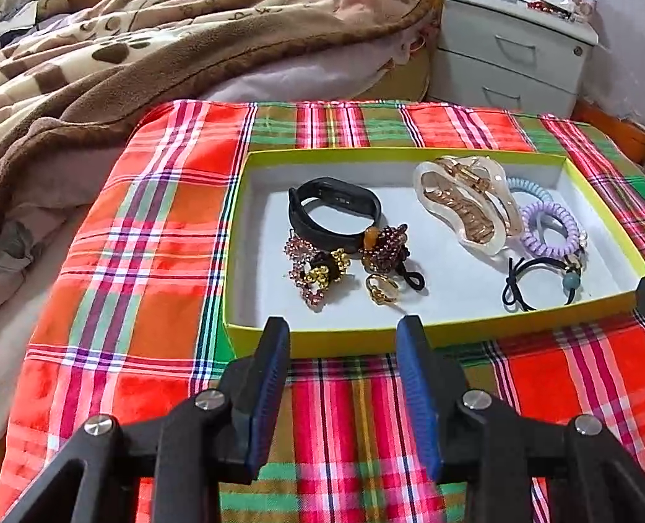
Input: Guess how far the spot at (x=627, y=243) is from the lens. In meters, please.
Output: 0.22 meters.
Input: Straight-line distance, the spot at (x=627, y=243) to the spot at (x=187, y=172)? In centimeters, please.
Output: 35 centimeters.
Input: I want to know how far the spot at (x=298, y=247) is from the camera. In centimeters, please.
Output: 23 centimeters.
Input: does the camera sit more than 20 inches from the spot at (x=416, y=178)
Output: No.
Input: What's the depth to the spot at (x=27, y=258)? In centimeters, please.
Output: 34 centimeters.
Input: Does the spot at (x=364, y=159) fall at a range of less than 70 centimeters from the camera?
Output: Yes.
